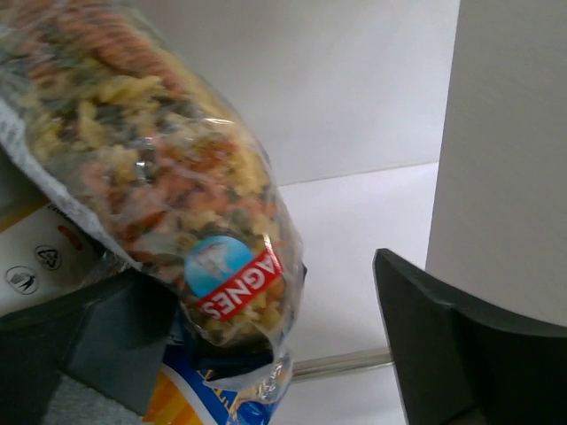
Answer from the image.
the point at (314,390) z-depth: 48.1 centimeters
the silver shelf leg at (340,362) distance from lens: 49.2 centimeters
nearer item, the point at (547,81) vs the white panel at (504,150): The point at (547,81)
